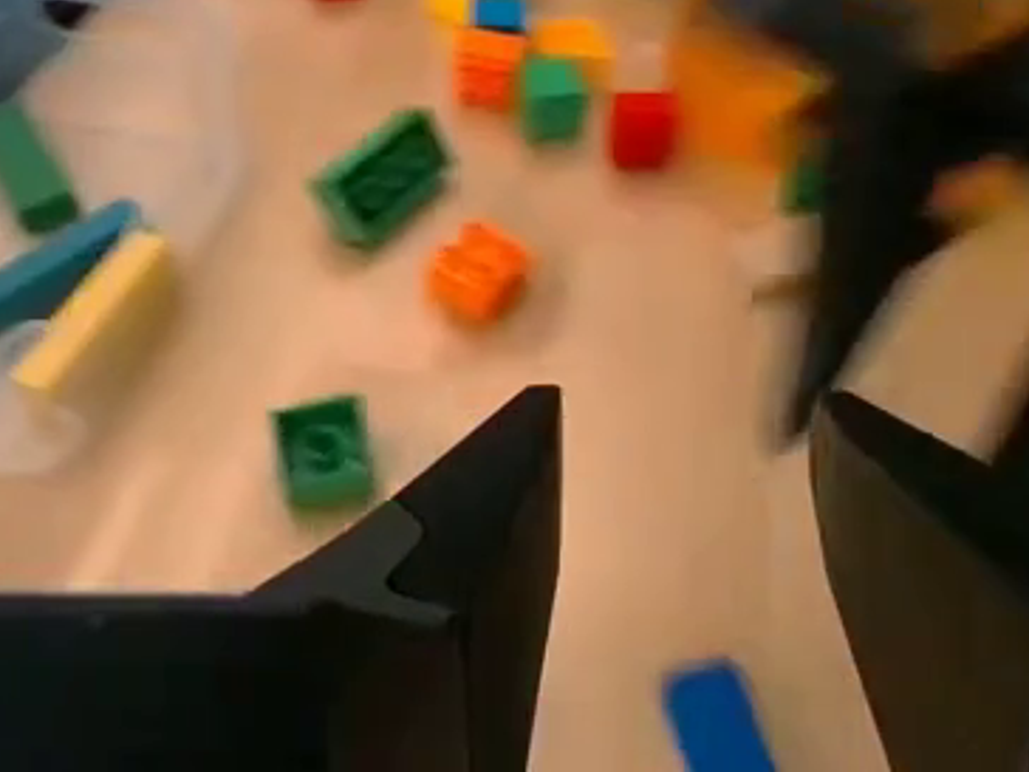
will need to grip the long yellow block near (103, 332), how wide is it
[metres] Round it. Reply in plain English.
The real width of the long yellow block near (103, 332) is roughly 0.04 metres.

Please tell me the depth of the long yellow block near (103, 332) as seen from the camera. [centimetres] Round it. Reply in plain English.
In camera coordinates, the long yellow block near (103, 332) has a depth of 34 centimetres.

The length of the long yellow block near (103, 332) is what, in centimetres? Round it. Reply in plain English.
Along its longest axis, the long yellow block near (103, 332) measures 7 centimetres.

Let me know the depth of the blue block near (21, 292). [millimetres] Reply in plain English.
The distance from the camera to the blue block near (21, 292) is 353 millimetres.

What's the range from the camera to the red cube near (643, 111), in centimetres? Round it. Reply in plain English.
Looking through the camera, the red cube near (643, 111) is about 44 centimetres away.

